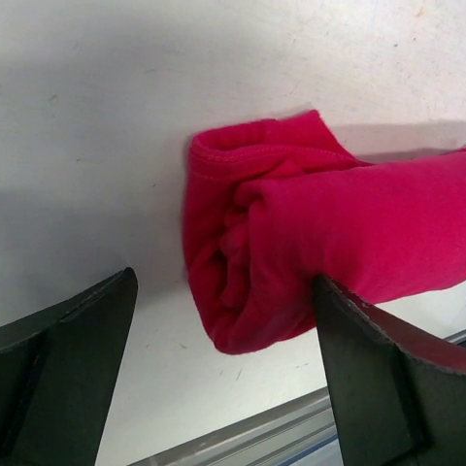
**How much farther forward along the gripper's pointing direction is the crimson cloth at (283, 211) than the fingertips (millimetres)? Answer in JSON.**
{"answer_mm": 11}

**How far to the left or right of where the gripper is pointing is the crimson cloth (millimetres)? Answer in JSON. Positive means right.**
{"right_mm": 22}

